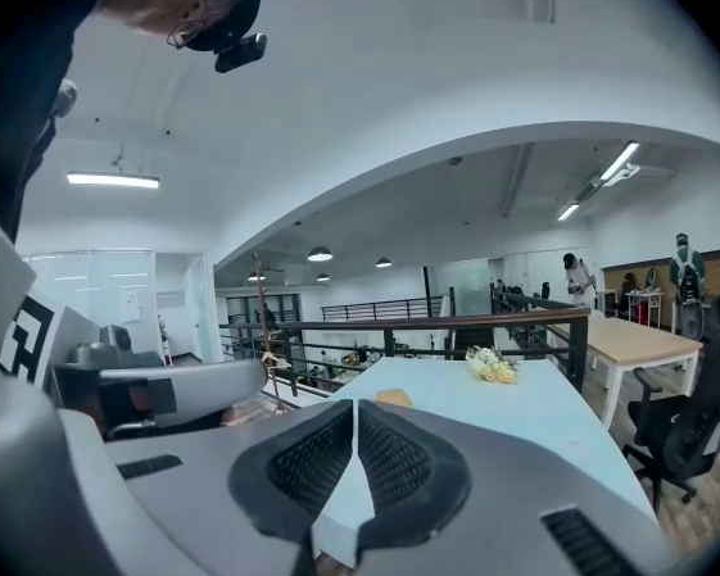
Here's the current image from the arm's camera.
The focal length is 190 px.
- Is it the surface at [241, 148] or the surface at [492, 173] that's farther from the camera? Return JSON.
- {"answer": "surface at [492, 173]"}
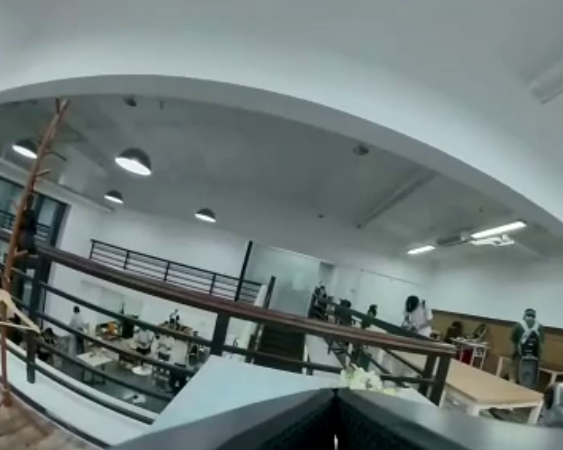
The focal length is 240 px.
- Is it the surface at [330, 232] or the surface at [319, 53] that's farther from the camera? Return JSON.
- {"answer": "surface at [330, 232]"}
